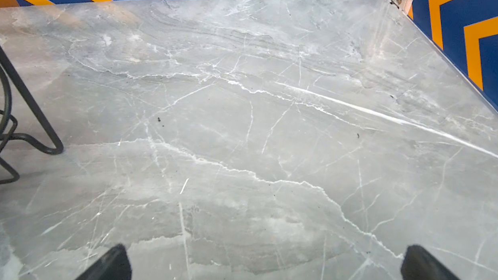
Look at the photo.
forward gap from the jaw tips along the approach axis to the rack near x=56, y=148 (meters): 0.119
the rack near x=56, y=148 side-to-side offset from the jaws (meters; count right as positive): -0.170
